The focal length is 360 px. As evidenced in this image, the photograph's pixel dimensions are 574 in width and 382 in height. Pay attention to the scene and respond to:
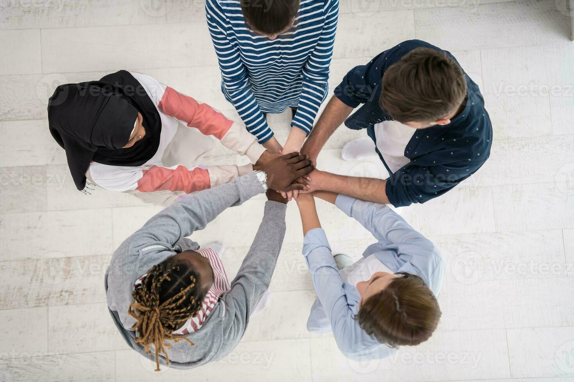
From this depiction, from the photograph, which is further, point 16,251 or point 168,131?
point 16,251

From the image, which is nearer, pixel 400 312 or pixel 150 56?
pixel 400 312

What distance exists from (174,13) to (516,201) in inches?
95.4

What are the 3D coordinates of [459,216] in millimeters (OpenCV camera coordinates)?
(1054, 157, 2195)

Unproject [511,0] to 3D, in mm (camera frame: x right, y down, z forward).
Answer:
(1435, -1220, 2293)

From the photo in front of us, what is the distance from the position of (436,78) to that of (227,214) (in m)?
1.49

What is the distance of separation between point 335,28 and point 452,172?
664mm

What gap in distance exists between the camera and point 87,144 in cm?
131

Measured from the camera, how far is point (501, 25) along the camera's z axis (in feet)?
7.48

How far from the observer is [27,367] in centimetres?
215

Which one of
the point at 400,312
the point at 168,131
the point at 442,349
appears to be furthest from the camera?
the point at 442,349

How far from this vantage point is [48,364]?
2.15m

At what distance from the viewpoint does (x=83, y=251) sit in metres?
2.17

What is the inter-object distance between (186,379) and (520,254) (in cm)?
215

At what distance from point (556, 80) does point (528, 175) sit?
2.12 feet

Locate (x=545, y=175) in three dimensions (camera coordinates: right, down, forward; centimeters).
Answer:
(159, -10, 220)

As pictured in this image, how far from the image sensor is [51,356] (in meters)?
2.15

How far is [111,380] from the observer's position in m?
2.14

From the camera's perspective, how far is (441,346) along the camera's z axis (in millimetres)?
2158

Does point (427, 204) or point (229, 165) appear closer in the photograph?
point (229, 165)

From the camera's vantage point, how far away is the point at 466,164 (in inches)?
47.0

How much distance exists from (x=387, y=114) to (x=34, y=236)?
2.16 meters

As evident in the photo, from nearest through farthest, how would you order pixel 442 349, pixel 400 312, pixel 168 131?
pixel 400 312 < pixel 168 131 < pixel 442 349
